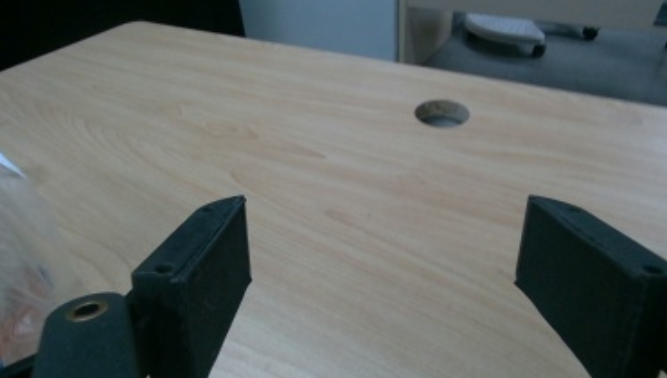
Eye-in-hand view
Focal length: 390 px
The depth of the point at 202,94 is 42.2 cm.
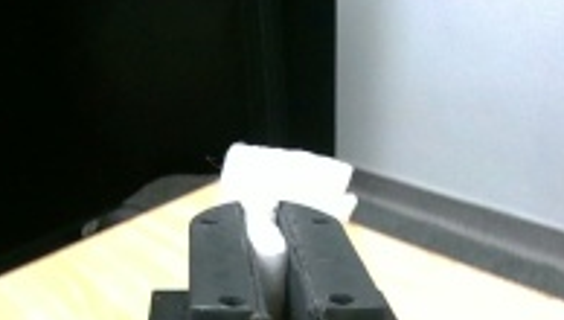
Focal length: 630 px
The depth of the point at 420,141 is 175.5 cm.
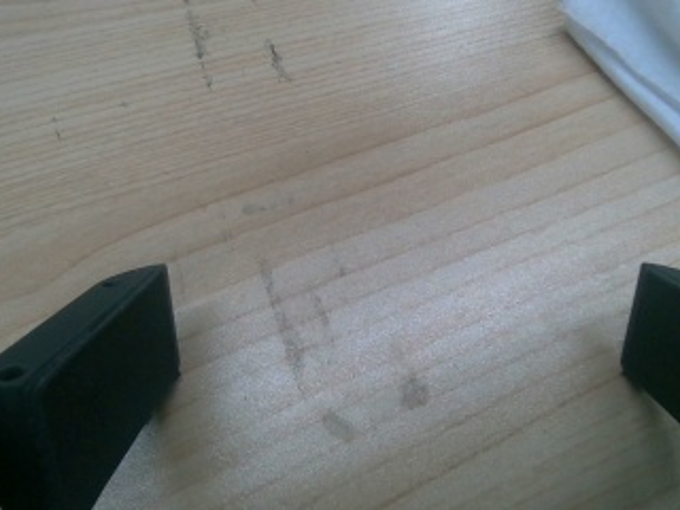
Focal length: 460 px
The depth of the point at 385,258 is 11.1 cm.
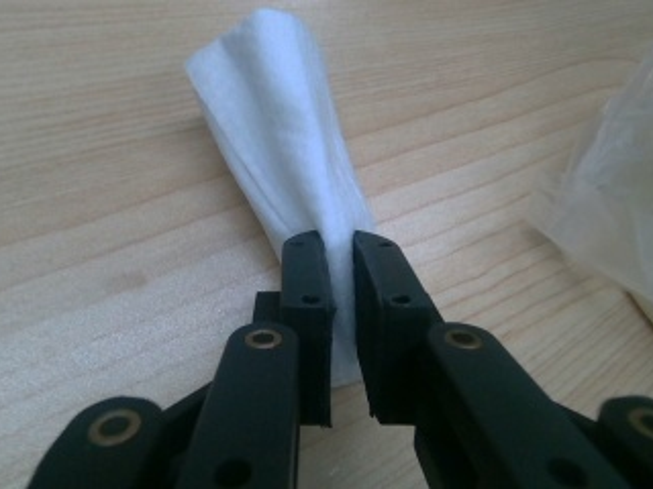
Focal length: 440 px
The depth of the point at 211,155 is 12.9 cm.
